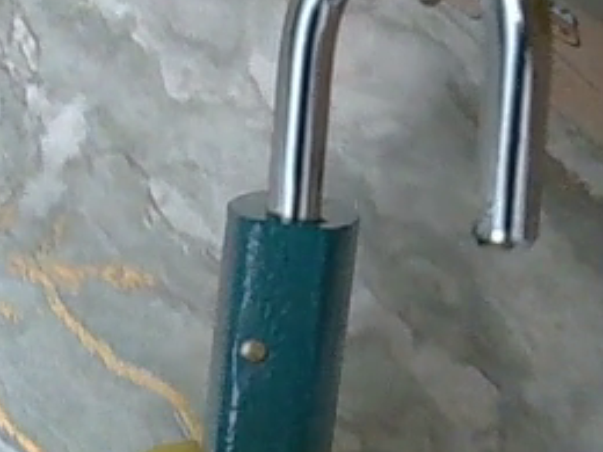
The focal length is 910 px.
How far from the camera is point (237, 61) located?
0.383 feet

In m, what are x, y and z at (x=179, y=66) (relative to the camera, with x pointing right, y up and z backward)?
(-0.016, 0.021, -0.117)

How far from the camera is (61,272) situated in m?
0.119

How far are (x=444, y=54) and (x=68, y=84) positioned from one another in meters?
0.049

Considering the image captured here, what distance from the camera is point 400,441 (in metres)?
0.115

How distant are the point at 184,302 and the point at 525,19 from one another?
0.216 ft

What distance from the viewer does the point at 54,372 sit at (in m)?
0.119

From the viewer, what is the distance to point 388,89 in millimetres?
115

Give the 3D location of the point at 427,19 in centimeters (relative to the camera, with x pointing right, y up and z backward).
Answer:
(1.6, 2.6, -11.5)

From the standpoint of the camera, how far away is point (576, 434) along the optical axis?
113 millimetres

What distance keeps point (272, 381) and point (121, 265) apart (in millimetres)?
53

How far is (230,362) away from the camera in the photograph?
0.071 metres

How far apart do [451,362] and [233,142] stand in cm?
3.9

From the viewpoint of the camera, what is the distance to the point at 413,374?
115 millimetres

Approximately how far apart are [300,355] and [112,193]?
0.056 m

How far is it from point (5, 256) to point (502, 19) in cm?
7.9

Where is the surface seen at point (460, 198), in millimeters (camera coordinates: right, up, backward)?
(20, 4, -115)

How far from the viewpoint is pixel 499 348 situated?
0.114 m
